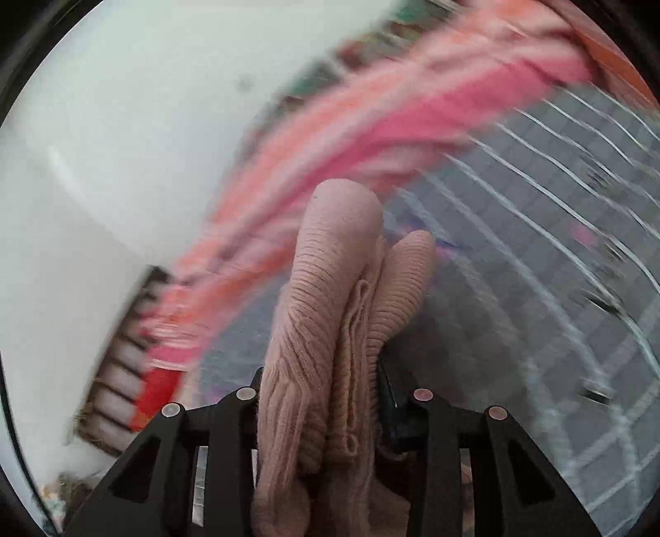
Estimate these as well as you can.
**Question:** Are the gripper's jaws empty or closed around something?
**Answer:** Closed around something

**Question:** Tell me how far into the scene the spot at (257,188) sits, measured from the camera. Answer in a sentence.
**Answer:** From where the picture was taken, the spot at (257,188) is about 43.7 cm away.

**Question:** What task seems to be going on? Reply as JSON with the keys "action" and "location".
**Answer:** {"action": "handling or folding clothes", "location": "bed"}

**Question:** What's the distance to the beige knit garment at (330,309) from the camera position? Answer in a sentence.
**Answer:** The beige knit garment at (330,309) sits 9.4 cm from the camera.

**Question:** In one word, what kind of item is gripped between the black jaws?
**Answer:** Garment

**Question:** So how far away from us is the spot at (133,244) in this picture? Answer in a sentence.
**Answer:** The spot at (133,244) appears at a camera distance of 99.1 cm.

**Question:** does the spot at (357,423) sit further than 4 cm away from the lens
Write 1 for yes and 0 for no.
**Answer:** 1

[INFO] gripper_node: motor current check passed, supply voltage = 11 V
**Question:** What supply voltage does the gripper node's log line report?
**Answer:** 11 V

